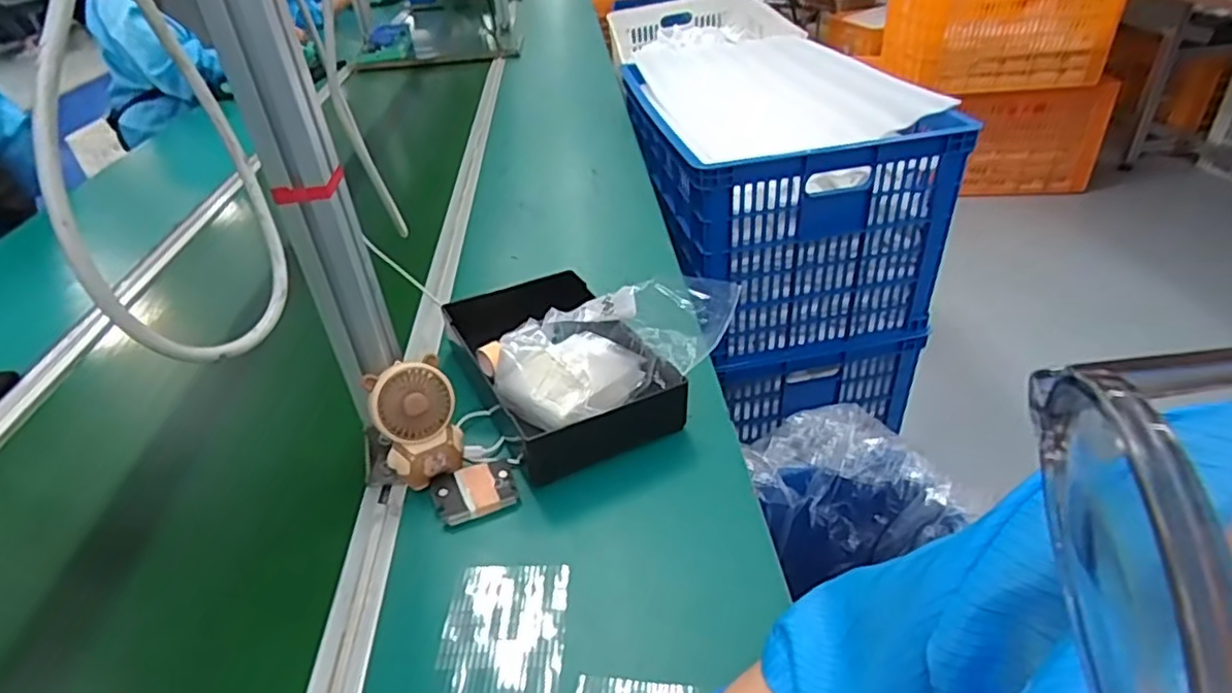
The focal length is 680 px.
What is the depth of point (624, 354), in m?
0.610
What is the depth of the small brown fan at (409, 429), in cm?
58.0
